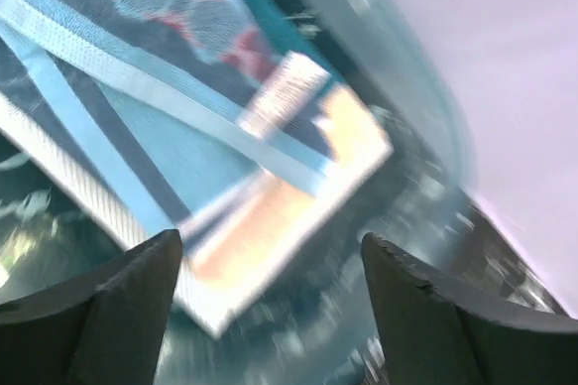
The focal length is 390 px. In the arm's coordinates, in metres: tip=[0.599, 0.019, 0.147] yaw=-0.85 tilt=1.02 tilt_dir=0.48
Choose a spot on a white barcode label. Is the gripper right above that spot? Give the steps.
White barcode label: at (297, 77)
Going straight down, the gripper lands at: (214, 243)
Gap right in the picture ≈ 0.030 m
Gap up in the picture ≈ 0.091 m
Picture right, in the arm's axes = (cos(yaw), sin(yaw)) = (cos(-0.85), sin(-0.85)) = (0.660, -0.751)
Picture up, in the arm's axes = (-sin(yaw), cos(yaw)) = (0.751, 0.660)
Move = gap right · picture right + gap up · picture up = 0.030 · (0.660, -0.751) + 0.091 · (0.751, 0.660) = (0.088, 0.038) m
New position = tip + move = (0.599, 0.019) + (0.088, 0.038) = (0.687, 0.057) m
Length of the move = √(0.088² + 0.038²) = 0.096 m
Lined up (within 0.02 m)? 0.096 ≥ 0.02, so no
